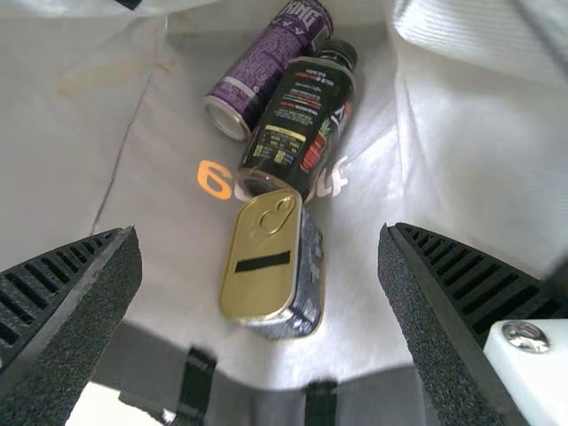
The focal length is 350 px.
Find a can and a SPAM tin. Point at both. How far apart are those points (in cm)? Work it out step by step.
Can: pixel (266, 76), depth: about 32.0 cm
SPAM tin: pixel (259, 265), depth: about 25.0 cm
Gap across the image: about 16.3 cm
Depth gap = 32.0 - 25.0 = 7.0 cm
Straight-line distance = sqrt(gap across the image^2 + depth gap^2) = sqrt(16.3^2 + 7.0^2) = 17.7 cm
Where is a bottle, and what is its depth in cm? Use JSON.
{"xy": [293, 123], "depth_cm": 28.2}
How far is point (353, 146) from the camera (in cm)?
33.7
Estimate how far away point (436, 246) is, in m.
0.099
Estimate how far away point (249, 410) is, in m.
0.231
